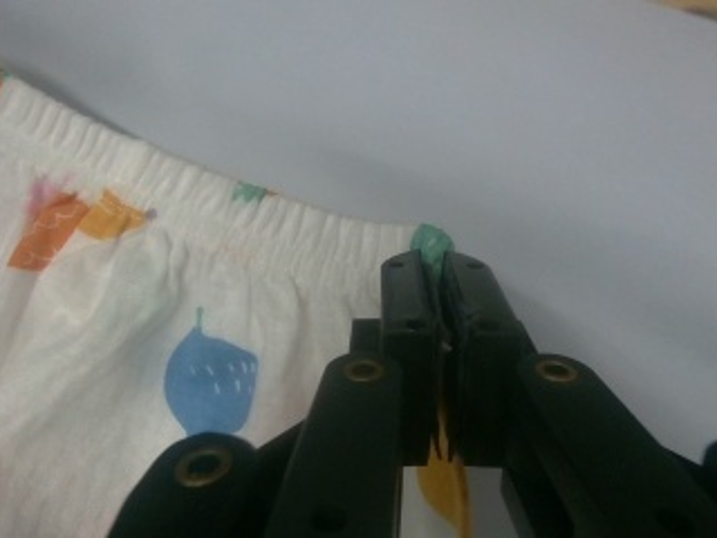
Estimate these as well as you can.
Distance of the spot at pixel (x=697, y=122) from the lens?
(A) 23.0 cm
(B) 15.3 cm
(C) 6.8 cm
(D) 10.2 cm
B
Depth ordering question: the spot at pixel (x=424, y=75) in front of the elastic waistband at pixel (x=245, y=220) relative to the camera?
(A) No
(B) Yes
A
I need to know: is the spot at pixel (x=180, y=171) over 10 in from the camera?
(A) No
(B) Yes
A
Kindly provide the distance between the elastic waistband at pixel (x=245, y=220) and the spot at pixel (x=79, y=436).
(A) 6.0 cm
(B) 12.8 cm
A
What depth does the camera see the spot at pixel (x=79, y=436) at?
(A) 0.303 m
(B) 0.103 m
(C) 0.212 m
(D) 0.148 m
B
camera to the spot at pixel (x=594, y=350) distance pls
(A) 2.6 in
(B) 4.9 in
B
